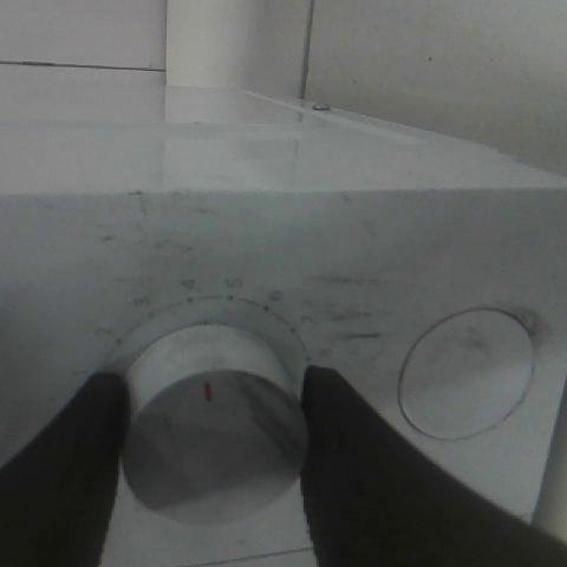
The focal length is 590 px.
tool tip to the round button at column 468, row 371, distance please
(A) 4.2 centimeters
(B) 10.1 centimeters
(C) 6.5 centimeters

C

